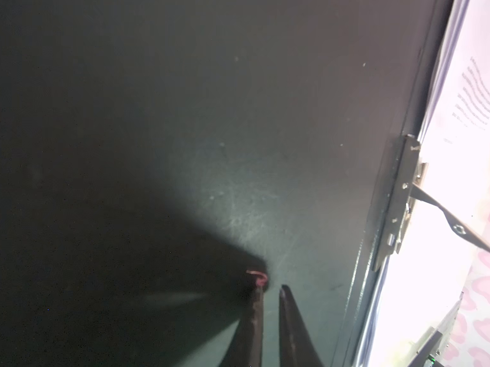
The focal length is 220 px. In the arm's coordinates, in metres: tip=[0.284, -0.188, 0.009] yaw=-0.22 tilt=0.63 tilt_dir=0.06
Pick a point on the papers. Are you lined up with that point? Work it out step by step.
Papers: pixel (467, 117)
Spot straight below the gripper: (266, 297)
Error right in the picture ≈ 0.232 m
Error up in the picture ≈ 0.066 m
Picture right, in the arm's axes = (cos(yaw), sin(yaw)) = (cos(-0.22), sin(-0.22)) = (0.976, -0.218)
Picture up, in the arm's axes = (-sin(yaw), cos(yaw)) = (0.218, 0.976)
Move = error right × picture right + error up × picture up = 0.232 × (0.976, -0.218) + 0.066 × (0.218, 0.976) = (0.241, 0.014) m
Target = tip + move = (0.284, -0.188) + (0.241, 0.014) = (0.525, -0.174) m
Distance to move = √(0.241² + 0.014²) = 0.241 m
Lined up (within 0.02 m)? 0.241 ≥ 0.02, so no
